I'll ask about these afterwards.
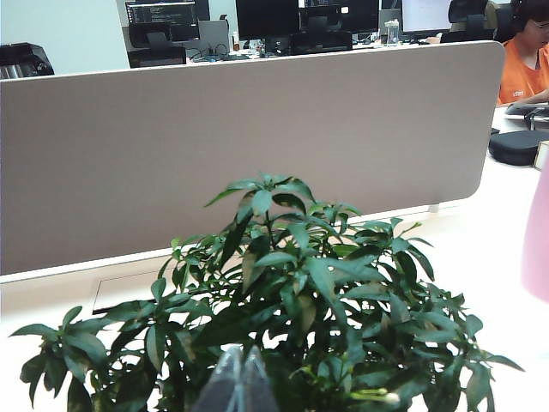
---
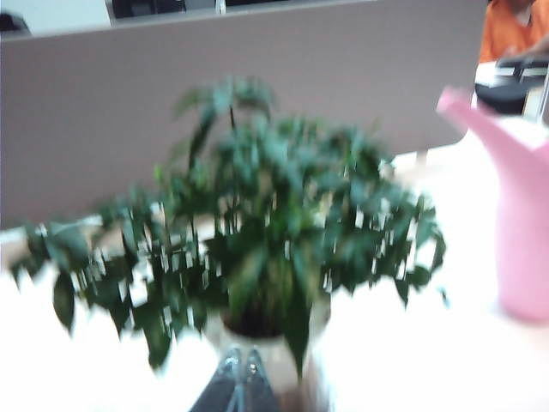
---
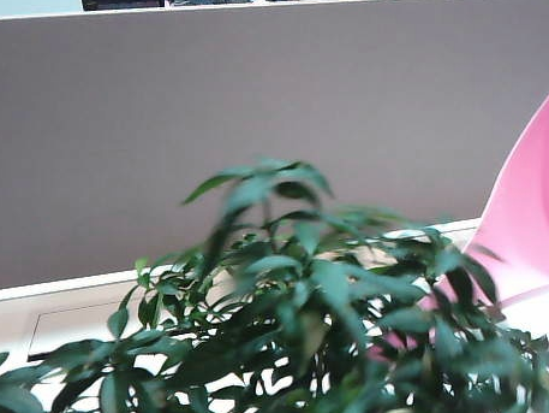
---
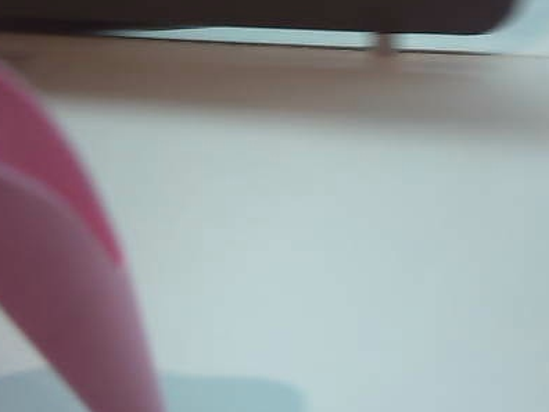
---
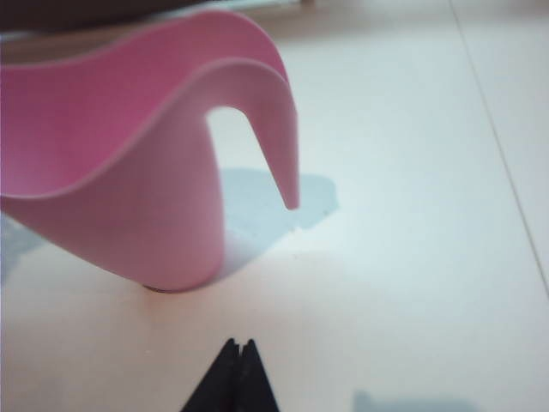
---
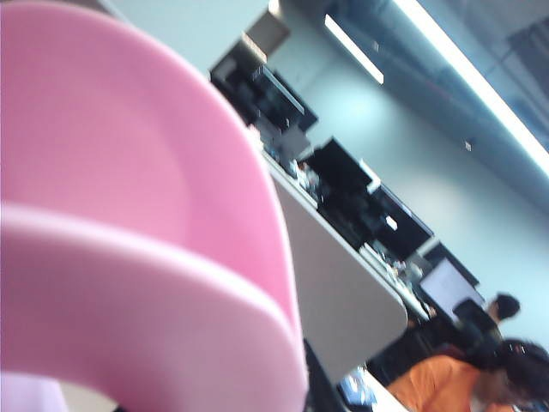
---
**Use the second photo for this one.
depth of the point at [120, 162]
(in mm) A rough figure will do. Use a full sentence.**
The distance between the lens and the point at [120, 162] is 697mm.

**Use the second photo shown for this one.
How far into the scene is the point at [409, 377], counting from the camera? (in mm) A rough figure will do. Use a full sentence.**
Relative to the camera, the point at [409, 377] sits at a depth of 412mm.

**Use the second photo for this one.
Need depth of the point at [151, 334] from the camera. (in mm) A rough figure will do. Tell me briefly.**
The depth at the point at [151, 334] is 211mm.

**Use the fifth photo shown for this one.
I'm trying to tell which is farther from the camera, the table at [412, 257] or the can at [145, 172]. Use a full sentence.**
Between the table at [412, 257] and the can at [145, 172], the object deeper in the scene is the table.

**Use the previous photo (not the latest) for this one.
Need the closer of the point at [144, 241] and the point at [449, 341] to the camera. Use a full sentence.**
When the point at [144, 241] and the point at [449, 341] are compared by distance to the camera, the closer is the point at [144, 241].

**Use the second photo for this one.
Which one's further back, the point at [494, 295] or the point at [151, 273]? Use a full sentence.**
Looking at the point at [494, 295] and the point at [151, 273], the one further back is the point at [494, 295].

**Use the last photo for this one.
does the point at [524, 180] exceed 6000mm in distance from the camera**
No.

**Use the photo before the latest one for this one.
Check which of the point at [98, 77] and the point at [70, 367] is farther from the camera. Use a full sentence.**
Of the point at [98, 77] and the point at [70, 367], the one sitting further away is the point at [70, 367].

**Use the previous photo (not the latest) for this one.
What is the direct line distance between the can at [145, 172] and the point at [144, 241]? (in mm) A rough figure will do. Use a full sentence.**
The distance of the can at [145, 172] from the point at [144, 241] is about 65mm.

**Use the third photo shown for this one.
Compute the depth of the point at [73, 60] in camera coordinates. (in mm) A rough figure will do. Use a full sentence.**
Judging by eye, the point at [73, 60] is 622mm from the camera.

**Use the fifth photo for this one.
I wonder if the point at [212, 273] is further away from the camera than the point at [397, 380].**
Yes.

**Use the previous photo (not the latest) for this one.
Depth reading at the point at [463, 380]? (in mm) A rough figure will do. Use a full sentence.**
The point at [463, 380] has a depth from the camera of 289mm.

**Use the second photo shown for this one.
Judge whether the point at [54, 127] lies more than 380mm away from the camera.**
Yes.

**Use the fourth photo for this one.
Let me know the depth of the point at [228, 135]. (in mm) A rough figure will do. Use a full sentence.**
The estimated depth of the point at [228, 135] from the camera is 467mm.

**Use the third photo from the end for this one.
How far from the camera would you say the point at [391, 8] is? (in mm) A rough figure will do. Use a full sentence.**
From where the picture was taken, the point at [391, 8] is about 485mm away.

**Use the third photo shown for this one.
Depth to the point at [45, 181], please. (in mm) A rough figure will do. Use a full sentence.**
In camera coordinates, the point at [45, 181] has a depth of 675mm.

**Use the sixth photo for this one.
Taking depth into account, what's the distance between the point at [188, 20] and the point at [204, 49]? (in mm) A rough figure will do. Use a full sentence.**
Going straight from the point at [188, 20] to the point at [204, 49] covers 176mm.

